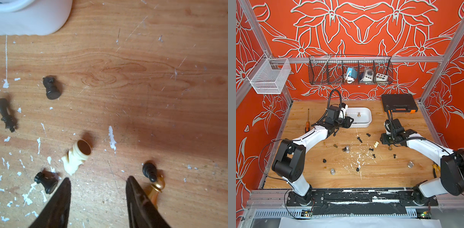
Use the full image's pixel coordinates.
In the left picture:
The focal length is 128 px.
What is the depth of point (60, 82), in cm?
17.8
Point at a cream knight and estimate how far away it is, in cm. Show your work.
Position in the image: (77, 157)
Edges: (64, 168), (88, 143)
Span in the image = sqrt((88 - 64)^2 + (168 - 143)^2) = 35 px
Physical span: about 4.2 cm
Depth = focal length * physical span / span in the image = 128 * 4.2 / 35 = 15.4 cm
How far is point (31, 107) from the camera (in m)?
0.185
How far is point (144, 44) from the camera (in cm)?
15.9
